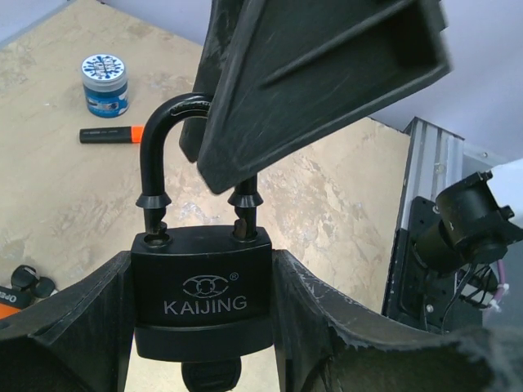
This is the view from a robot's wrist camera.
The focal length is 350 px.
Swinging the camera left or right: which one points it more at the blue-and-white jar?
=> left
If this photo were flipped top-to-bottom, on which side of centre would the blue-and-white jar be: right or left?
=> left
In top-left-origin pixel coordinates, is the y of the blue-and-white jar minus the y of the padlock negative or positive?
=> negative
